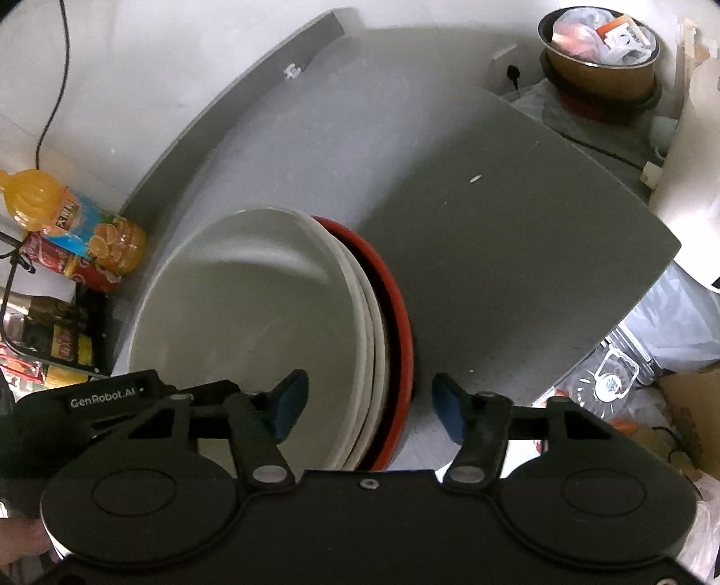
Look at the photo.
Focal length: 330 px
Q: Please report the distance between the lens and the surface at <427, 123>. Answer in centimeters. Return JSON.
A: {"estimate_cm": 26.0}
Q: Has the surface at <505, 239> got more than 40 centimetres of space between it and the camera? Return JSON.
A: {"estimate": false}
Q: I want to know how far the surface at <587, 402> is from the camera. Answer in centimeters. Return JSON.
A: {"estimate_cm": 55.9}
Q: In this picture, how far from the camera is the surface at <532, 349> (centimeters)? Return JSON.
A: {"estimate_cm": 17.8}
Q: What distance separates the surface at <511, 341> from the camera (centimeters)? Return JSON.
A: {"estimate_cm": 18.4}
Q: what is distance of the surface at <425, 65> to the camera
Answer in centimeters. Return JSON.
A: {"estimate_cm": 28.9}
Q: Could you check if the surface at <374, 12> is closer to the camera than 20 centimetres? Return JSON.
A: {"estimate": false}
